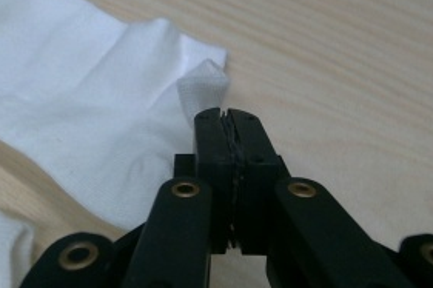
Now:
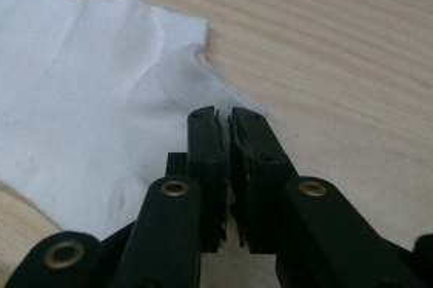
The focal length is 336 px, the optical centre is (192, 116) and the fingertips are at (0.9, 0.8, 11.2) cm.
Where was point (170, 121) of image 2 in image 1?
[184, 122]
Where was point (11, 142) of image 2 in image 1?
[43, 123]
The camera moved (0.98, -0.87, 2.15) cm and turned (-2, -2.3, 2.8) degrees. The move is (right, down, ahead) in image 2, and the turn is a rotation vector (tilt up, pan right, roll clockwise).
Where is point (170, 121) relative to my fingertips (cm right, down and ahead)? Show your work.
Match in image 1: (184, 122)
Lens distortion: small
Without the rotation = (184, 122) rotated by (2, 2.3, -2.8) degrees = (198, 110)
Parallax in x = 198 - 170 = 28 px
Pixels from centre = 198 - 192 = 6 px
Depth = (focal length * move right - pixels from centre * move ahead) / parallax = (336 * 0.98 - 6 * 2.15) / 28 = (329.28 - 12.9) / 28 = 316.38 / 28 = 11.3 cm
Right of the camera = (x - centre x) * depth / focal length = (170 - 192) * 11.3 / 336 = -0.7 cm
Down from the camera = (y - centre y) * depth / focal length = (121 - 116) * 11.3 / 336 = 0.2 cm
Offset = (right, down, depth) - fingertips = (-0.7, 0.2, 11.3) - (0.9, 0.8, 11.2) = (-1.6, -0.6, 0.1) cm
Between the fingers? yes
